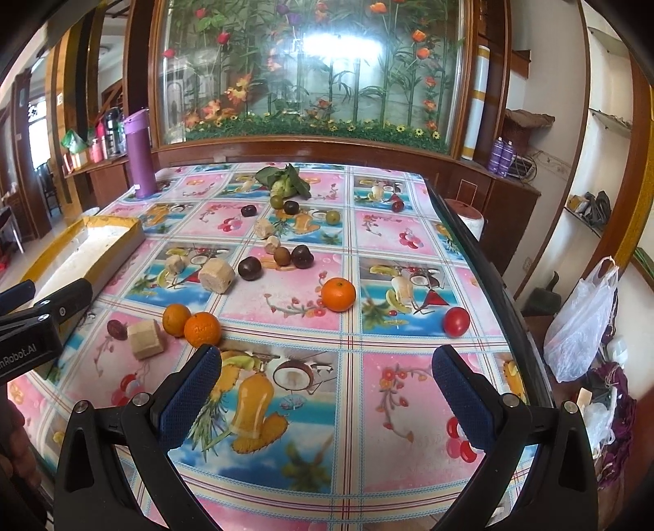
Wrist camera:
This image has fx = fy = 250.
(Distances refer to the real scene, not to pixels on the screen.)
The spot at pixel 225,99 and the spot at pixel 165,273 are 1.284 meters apart.
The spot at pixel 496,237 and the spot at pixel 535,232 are 0.291 meters apart.
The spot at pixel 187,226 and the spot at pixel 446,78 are 1.471 meters apart.
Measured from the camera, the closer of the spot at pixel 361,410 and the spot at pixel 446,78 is the spot at pixel 361,410.
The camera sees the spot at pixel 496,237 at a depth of 1.265 meters.
